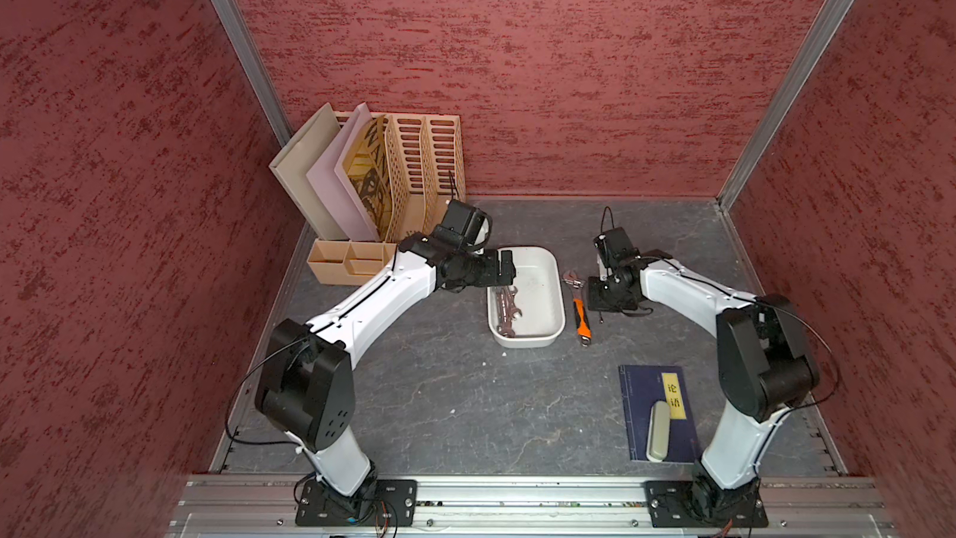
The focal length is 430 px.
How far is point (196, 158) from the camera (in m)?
0.79
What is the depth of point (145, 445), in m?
0.68
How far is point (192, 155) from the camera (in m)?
0.78
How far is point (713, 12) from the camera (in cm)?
86.6
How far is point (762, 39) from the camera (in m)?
0.92
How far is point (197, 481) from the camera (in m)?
0.78
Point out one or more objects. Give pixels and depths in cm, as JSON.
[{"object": "orange handled adjustable wrench", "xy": [584, 332], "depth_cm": 96.1}, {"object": "dark blue notebook", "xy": [643, 387], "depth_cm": 88.8}, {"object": "aluminium front rail frame", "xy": [469, 536], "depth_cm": 74.4}, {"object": "grey-green folder board", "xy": [292, 168], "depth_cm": 89.0}, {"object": "beige eraser case", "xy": [659, 441], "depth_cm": 79.3}, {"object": "lilac folder board", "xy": [325, 181], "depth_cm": 90.9}]
